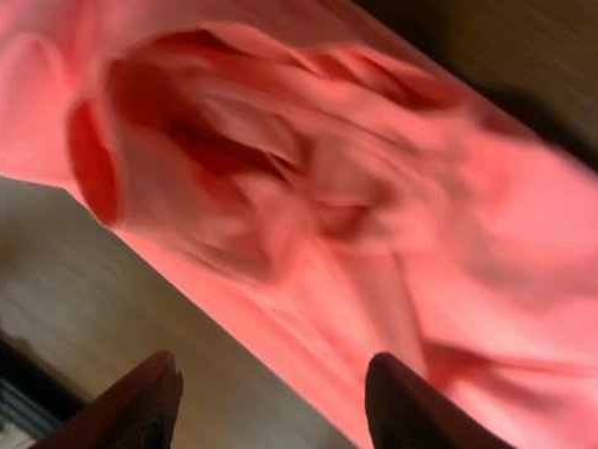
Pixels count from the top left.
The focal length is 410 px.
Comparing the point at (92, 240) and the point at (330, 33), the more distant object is the point at (92, 240).
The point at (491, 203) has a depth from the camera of 166 millimetres.
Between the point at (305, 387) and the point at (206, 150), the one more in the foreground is the point at (206, 150).
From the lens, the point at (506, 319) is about 172 millimetres away.
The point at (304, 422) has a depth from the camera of 264 millimetres.
